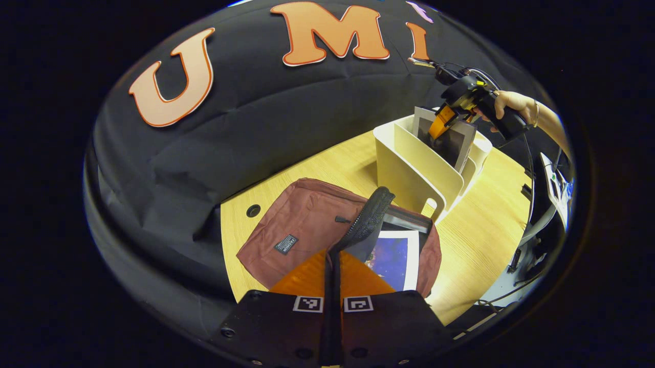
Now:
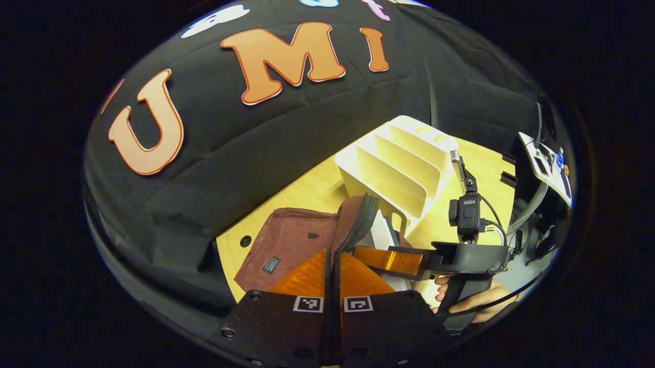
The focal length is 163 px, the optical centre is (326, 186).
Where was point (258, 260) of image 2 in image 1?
[269, 235]
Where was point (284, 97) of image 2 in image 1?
[326, 66]
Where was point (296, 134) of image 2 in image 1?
[330, 105]
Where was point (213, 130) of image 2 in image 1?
[245, 84]
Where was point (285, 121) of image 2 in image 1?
[322, 90]
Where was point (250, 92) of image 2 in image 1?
[293, 54]
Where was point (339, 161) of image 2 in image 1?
[377, 135]
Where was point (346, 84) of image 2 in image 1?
[387, 67]
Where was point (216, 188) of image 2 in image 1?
[233, 148]
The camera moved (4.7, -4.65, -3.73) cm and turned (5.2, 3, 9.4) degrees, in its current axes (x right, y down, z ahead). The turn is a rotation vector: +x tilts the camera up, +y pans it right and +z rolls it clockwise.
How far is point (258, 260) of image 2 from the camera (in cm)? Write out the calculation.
In image 1: (269, 235)
Lens distortion: too large to triangulate
Depth by eye ≈ 34.9 cm
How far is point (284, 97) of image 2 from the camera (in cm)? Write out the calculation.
In image 1: (326, 66)
Lens distortion: too large to triangulate
Depth by eye ≈ 41.9 cm
